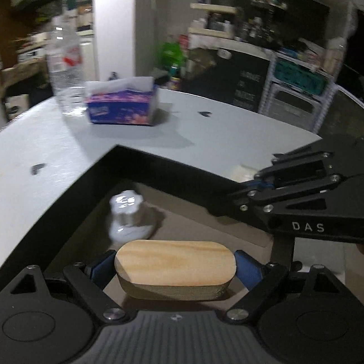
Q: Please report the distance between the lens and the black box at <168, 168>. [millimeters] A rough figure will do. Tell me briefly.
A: Close to 183 millimeters.
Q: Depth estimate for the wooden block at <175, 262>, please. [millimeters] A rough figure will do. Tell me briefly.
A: 123 millimeters or so.
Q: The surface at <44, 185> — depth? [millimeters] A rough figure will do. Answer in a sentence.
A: Its depth is about 239 millimeters.
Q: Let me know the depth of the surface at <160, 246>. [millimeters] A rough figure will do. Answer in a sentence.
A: I'd estimate 132 millimeters.
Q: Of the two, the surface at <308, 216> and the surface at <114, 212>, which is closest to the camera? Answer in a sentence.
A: I'd say the surface at <308, 216>.
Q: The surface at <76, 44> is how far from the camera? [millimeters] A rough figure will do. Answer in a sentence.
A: The depth is 302 millimeters.
